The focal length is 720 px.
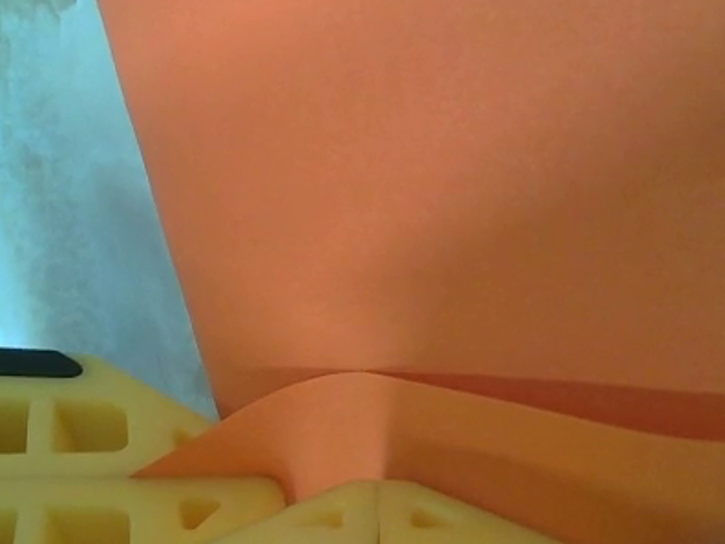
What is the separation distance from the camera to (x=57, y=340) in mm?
167

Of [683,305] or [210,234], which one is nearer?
[683,305]

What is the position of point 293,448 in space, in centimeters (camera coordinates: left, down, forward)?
(0.9, 2.4, 9.8)

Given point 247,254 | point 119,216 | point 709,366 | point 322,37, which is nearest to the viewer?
point 709,366

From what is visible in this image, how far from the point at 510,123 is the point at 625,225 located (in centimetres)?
1.5

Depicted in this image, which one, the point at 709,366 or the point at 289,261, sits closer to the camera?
the point at 709,366

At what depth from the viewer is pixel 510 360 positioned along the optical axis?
0.076 meters

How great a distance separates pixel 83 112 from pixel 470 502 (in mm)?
99

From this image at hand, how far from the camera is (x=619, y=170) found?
0.063m

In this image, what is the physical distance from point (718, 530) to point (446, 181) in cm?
4.2

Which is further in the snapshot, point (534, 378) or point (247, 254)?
point (247, 254)

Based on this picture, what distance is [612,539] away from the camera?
7.2 cm

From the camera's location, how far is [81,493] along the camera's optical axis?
8.8 centimetres

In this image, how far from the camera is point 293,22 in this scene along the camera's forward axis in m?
0.086

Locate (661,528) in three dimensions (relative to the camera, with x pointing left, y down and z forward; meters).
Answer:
(-0.028, 0.024, 0.067)

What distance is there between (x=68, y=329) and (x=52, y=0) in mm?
70

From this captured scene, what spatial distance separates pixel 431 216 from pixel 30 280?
0.128 metres

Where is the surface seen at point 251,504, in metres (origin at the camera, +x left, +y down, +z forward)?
(0.015, 0.031, 0.097)

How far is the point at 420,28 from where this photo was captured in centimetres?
7.3

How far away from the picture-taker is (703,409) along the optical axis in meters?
0.063

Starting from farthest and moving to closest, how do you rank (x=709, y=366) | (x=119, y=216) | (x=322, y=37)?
(x=119, y=216)
(x=322, y=37)
(x=709, y=366)

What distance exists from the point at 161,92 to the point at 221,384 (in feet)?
0.155

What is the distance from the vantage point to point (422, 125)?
76mm
